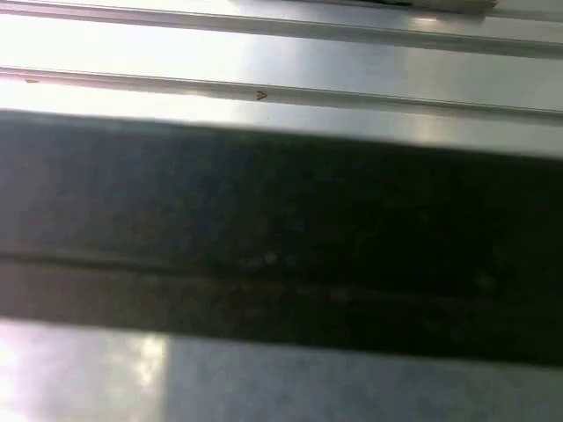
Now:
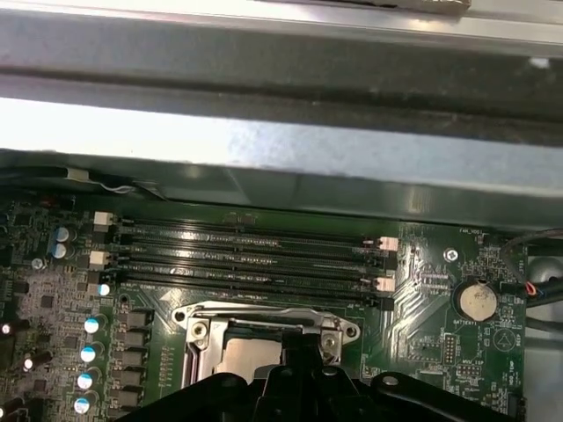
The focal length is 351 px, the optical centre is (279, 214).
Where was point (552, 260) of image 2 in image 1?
out of view
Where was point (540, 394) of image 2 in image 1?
out of view
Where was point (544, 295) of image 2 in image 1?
out of view
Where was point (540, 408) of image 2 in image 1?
out of view
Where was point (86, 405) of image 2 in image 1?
out of view
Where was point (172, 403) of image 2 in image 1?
on the gripper
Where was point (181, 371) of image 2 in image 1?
out of view
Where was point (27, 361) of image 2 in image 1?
out of view
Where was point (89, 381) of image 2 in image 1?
out of view
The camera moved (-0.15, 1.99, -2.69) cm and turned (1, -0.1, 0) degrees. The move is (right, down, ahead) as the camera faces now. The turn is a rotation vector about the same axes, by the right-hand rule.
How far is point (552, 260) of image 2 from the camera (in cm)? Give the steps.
Same point in image 1: out of view, so can't triangulate
Depth ≈ 20.8 cm
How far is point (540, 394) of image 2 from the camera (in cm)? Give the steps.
Same point in image 1: out of view, so can't triangulate
Depth ≈ 20.1 cm
